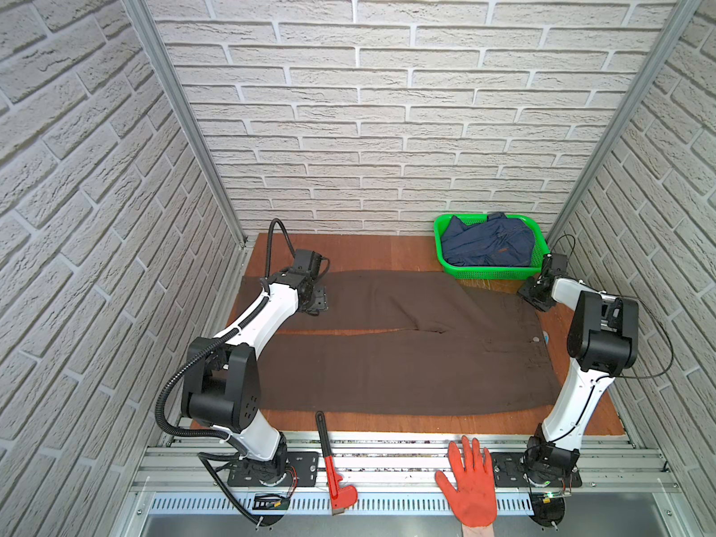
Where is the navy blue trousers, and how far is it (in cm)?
(500, 240), 114.7 cm
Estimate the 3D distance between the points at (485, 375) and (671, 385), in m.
0.42
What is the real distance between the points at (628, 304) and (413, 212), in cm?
74.8
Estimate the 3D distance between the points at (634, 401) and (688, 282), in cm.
36.1
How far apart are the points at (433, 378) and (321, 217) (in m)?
0.69
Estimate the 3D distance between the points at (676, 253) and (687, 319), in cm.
15.1
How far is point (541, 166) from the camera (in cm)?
106.0
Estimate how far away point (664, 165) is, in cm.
77.8
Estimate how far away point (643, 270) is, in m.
0.84
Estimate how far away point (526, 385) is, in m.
0.87
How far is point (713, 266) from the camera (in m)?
0.66
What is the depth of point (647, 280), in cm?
82.4
